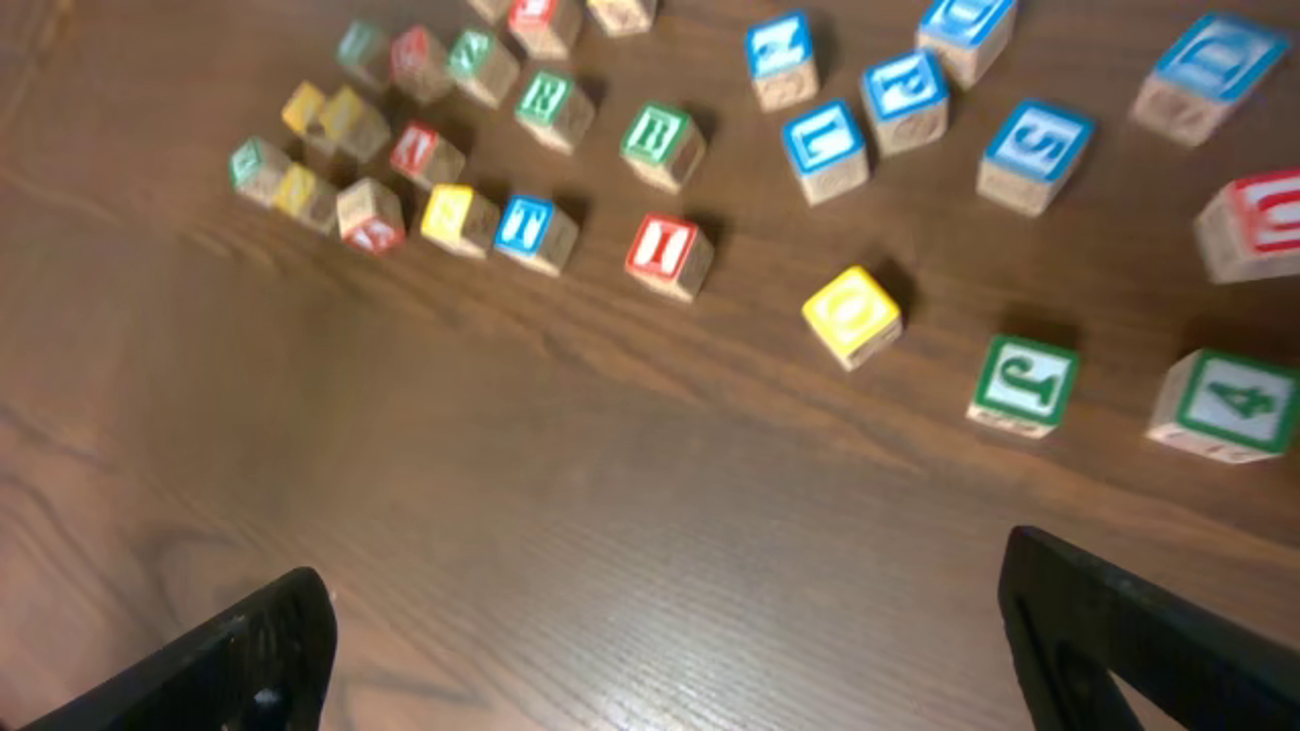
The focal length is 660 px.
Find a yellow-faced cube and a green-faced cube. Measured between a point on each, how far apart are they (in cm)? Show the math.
Yellow-faced cube: at (850, 311), depth ≈ 28.0 cm
Green-faced cube: at (1026, 378), depth ≈ 24.8 cm
Difference in the image plane ≈ 6.4 cm
Depth difference = 28.0 − 24.8 = 3.2 cm
Distance = √(difference in the image plane² + depth difference²) = √(6.4² + 3.2²) = 7.2 cm
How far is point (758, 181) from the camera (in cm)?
34.4
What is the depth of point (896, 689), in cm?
26.7
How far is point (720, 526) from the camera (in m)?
0.310
